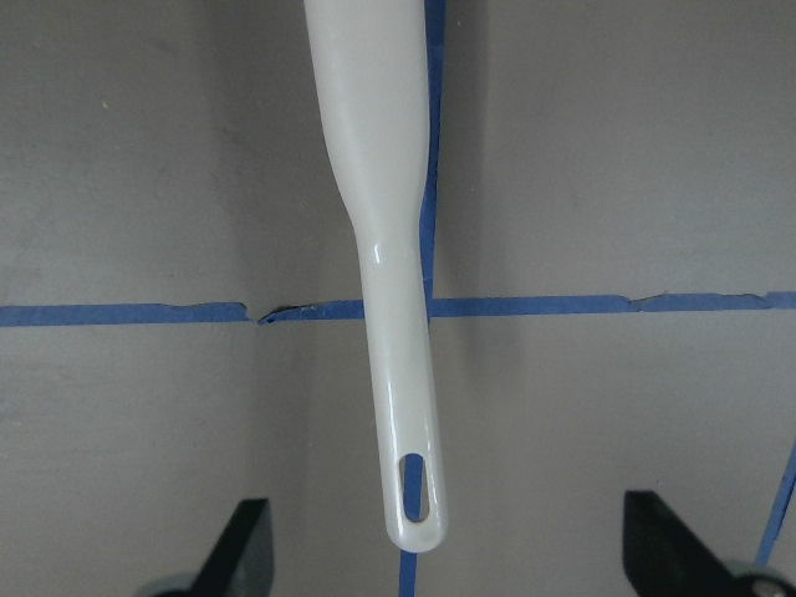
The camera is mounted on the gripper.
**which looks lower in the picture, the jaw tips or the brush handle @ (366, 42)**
the jaw tips

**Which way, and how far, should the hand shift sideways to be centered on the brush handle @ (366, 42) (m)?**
left 0.024

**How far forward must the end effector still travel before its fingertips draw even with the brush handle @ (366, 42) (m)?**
0.044

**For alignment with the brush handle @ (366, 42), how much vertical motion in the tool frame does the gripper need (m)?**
up 0.139

